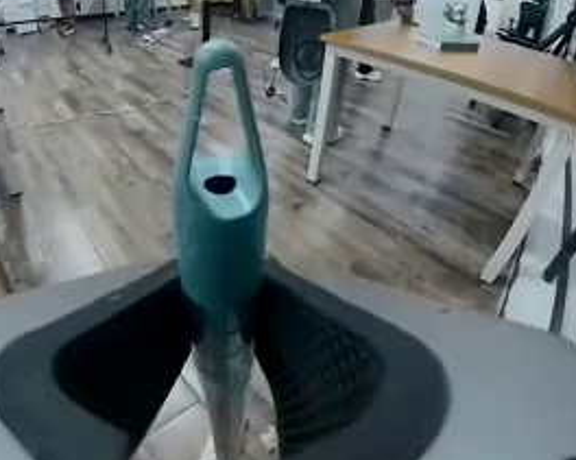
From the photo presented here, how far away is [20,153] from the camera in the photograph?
58.82 inches

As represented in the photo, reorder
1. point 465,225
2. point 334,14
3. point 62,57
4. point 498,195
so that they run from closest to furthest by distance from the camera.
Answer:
point 334,14 → point 465,225 → point 498,195 → point 62,57

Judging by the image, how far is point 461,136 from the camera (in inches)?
88.74

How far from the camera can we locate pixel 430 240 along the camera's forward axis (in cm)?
151.9

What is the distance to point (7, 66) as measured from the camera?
7.496 ft

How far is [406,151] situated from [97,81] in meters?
2.46

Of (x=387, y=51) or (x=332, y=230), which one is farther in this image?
(x=332, y=230)

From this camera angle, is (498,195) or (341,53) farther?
(498,195)

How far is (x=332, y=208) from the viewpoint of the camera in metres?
1.60

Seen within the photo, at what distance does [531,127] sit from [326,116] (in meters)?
2.22

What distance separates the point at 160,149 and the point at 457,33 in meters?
1.68

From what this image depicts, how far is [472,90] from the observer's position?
962 millimetres

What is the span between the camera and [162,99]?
216.0cm

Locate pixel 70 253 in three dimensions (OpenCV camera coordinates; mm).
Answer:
(-833, 147, 1179)

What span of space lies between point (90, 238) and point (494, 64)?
175.8 cm

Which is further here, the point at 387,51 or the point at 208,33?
the point at 208,33

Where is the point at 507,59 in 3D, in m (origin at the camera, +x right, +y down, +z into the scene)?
(0.979, -0.637, 1.192)

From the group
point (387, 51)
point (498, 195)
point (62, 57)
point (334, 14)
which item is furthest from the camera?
point (62, 57)

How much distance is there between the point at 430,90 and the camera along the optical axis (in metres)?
2.86

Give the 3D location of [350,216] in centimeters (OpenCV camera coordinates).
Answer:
(28.6, -5.4, 157.5)

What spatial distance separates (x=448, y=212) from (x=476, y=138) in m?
0.99

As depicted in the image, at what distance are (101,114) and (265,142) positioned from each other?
1152 mm

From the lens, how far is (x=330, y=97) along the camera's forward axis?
1.36 metres
